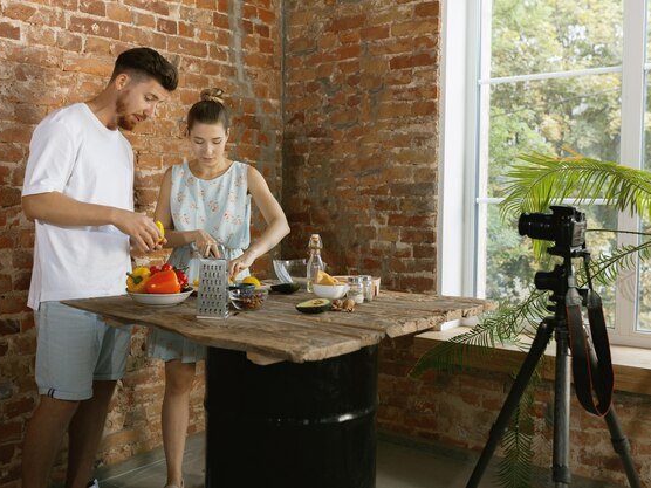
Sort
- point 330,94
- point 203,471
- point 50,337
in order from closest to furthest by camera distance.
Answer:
point 50,337 < point 203,471 < point 330,94

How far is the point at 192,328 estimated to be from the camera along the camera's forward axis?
225 centimetres

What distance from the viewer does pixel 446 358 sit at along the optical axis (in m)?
3.52

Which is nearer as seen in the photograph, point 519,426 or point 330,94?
point 519,426

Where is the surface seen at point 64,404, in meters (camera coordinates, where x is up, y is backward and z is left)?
(-0.60, -2.81, 0.97)

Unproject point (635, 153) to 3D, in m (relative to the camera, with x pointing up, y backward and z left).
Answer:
(0.42, -3.55, -1.44)

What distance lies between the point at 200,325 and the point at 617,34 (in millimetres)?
2540

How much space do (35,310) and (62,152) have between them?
62 cm

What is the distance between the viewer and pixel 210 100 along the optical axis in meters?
3.23

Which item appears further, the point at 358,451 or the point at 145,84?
the point at 145,84

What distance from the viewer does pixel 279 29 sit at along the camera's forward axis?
178 inches

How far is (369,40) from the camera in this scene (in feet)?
13.6

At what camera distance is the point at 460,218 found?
4.09 metres

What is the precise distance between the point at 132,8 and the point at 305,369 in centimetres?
218

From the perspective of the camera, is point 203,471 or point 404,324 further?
point 203,471

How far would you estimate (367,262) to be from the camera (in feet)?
13.8

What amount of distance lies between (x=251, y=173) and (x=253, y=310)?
1.00 meters

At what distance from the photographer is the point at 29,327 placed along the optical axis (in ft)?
10.7

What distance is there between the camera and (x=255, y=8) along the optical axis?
4.35 m

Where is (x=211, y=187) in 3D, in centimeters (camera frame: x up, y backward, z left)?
(25, -332, 50)

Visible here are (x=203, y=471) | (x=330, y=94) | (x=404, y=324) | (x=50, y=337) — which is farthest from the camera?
(x=330, y=94)

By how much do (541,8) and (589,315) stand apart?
186cm

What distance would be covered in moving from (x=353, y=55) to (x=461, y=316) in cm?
206
